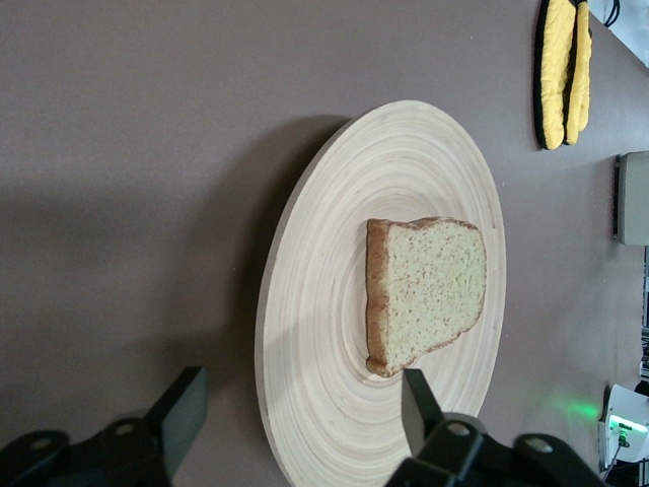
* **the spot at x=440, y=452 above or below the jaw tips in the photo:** Below.
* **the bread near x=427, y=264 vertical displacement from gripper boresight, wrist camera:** Up by 3.5 cm.
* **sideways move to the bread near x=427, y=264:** Right by 9.0 cm.
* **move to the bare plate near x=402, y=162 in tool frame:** Right by 6.7 cm, up by 11.5 cm, forward by 14.6 cm.
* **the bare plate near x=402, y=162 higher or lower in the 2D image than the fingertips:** Higher.
